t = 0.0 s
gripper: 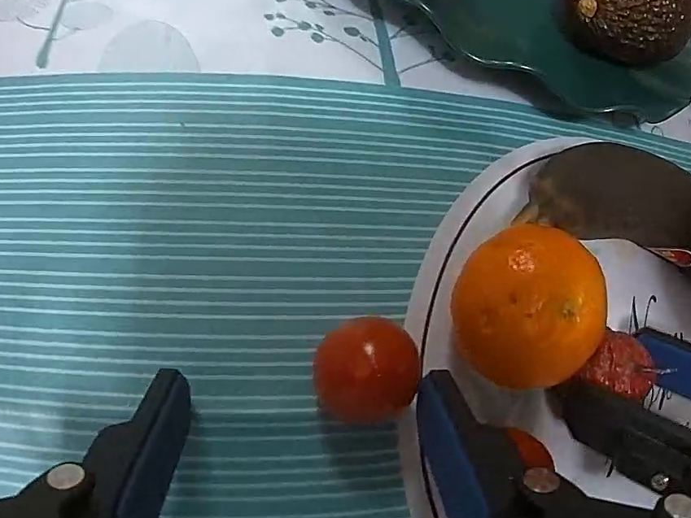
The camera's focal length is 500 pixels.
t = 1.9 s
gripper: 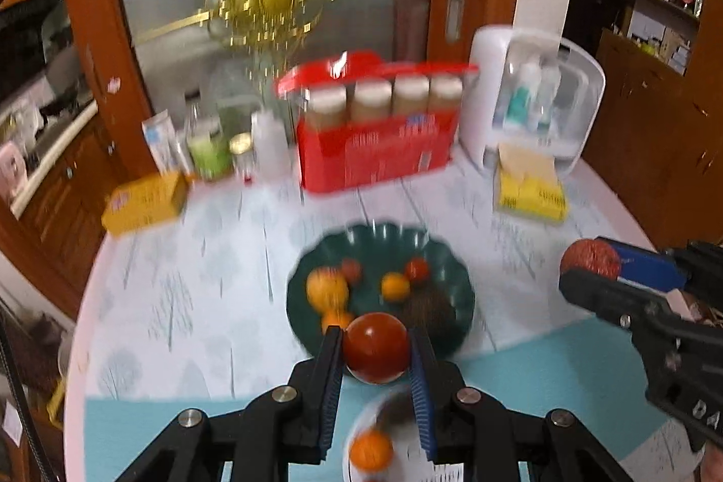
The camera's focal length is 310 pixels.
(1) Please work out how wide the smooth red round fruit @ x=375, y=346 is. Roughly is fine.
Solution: 25 mm, roughly.
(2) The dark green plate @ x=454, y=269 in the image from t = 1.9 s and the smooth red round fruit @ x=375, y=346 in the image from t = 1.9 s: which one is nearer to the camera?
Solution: Looks like the smooth red round fruit.
